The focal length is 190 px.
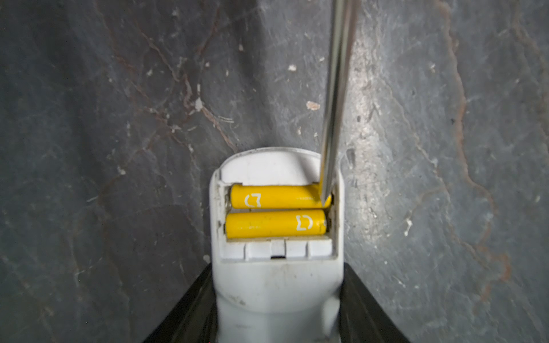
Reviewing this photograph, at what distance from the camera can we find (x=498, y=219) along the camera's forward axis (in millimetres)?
99

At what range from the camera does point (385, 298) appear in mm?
101

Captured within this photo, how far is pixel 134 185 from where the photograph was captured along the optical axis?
0.093m

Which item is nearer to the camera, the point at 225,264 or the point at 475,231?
the point at 225,264

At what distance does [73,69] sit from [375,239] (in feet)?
0.541

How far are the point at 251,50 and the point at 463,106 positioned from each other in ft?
0.348

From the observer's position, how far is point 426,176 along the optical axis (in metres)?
0.096

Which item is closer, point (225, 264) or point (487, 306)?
point (225, 264)

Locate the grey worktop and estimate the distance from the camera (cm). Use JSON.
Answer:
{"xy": [103, 119], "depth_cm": 9.1}

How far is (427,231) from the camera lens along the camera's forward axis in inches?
3.88

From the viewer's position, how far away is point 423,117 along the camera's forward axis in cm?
9.4

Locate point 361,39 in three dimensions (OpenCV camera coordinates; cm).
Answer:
(4.0, -5.6, 9.1)

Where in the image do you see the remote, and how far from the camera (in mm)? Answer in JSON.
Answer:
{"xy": [277, 282], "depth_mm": 76}

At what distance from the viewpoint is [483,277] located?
0.101m

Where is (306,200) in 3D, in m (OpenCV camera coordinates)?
(0.011, 0.013, 0.079)

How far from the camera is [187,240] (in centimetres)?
9.6

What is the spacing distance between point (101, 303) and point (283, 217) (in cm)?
10.5

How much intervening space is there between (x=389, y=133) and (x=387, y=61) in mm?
32
